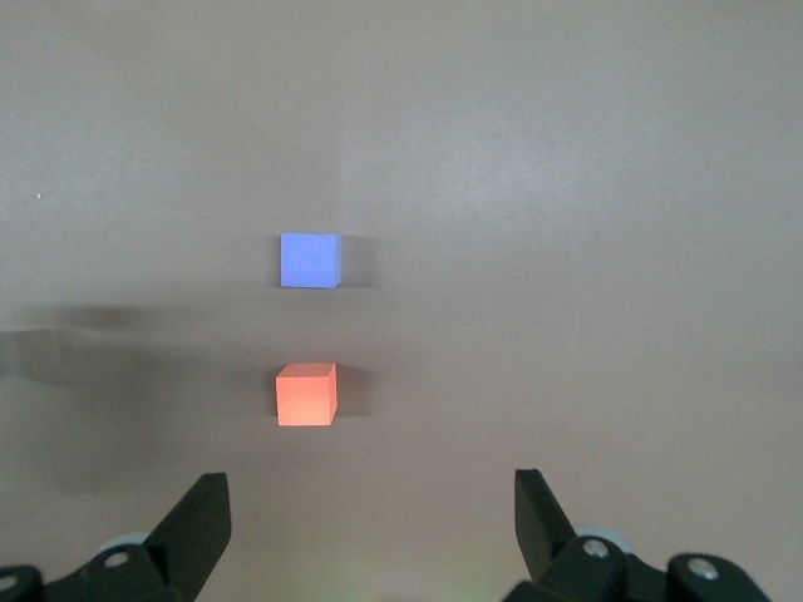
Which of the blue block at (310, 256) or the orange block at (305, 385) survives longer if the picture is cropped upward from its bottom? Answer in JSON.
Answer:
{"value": "the blue block"}
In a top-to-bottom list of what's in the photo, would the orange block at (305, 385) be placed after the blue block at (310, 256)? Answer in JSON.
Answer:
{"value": "yes"}
